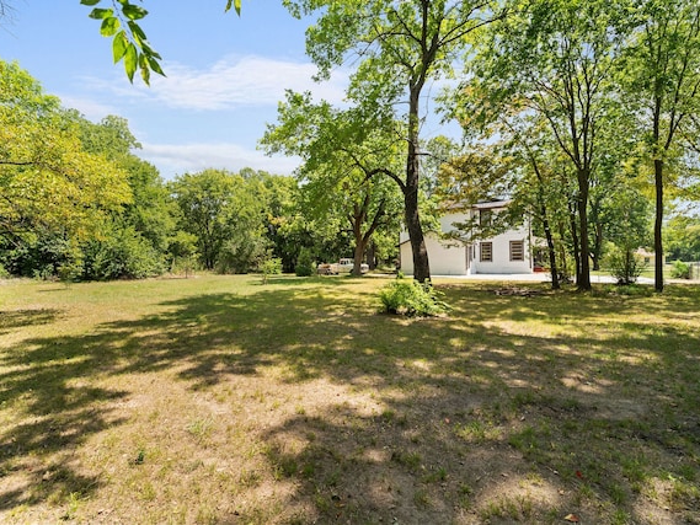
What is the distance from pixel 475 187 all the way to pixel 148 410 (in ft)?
50.3

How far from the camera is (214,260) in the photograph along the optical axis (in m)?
37.3

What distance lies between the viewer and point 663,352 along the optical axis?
232 inches

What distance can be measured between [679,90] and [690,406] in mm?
14176

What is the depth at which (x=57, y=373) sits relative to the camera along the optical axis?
485 cm

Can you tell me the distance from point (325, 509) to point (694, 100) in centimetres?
1731

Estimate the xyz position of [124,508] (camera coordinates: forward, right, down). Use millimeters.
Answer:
(2285, -1545, 1686)

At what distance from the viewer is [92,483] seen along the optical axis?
2.52m

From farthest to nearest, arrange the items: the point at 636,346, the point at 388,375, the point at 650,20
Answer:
1. the point at 650,20
2. the point at 636,346
3. the point at 388,375

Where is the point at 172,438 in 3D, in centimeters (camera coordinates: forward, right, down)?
(317, -167, 166)

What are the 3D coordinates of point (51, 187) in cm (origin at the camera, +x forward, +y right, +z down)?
(839, -761, -191)

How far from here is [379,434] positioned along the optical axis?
3276 mm

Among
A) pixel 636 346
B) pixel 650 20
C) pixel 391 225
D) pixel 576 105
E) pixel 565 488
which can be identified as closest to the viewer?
pixel 565 488

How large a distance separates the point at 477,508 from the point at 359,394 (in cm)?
199

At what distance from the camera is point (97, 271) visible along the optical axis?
22288mm

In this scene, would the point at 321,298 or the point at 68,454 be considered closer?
the point at 68,454

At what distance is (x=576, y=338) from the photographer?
683 centimetres

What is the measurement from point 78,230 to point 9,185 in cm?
183

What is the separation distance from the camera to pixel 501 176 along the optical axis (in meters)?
15.3

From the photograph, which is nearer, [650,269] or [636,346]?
[636,346]

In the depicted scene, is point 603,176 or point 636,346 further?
point 603,176

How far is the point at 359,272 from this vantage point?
84.6 feet

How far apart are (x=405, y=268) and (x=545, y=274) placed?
10.1 meters
